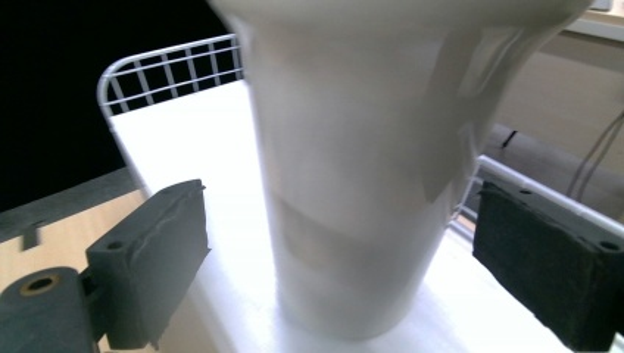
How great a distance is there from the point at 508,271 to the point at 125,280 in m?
0.089

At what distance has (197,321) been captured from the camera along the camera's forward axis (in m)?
0.363

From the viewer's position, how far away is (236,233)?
202 mm

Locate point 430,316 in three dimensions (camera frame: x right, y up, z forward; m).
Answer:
(0.060, -0.071, 0.161)

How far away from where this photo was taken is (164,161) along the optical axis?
259mm

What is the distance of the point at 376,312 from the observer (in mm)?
139

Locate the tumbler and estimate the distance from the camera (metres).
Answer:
(368,169), 0.094 metres

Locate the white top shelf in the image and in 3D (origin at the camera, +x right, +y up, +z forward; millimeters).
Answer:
[184, 147], at (-109, 24, 274)

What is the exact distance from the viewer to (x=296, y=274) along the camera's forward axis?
0.138 m

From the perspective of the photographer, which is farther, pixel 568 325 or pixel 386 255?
pixel 386 255

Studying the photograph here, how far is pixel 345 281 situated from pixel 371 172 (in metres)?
0.052

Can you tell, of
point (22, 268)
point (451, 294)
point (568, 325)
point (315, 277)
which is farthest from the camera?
point (22, 268)

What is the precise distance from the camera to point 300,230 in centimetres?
11.9

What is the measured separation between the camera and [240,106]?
330 mm

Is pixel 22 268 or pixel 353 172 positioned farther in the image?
pixel 22 268

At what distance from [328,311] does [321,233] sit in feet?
0.154

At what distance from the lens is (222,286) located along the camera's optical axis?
6.81 inches

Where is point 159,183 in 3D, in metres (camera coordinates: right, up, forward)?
(-0.113, -0.005, 0.238)

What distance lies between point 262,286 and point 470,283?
0.115 metres
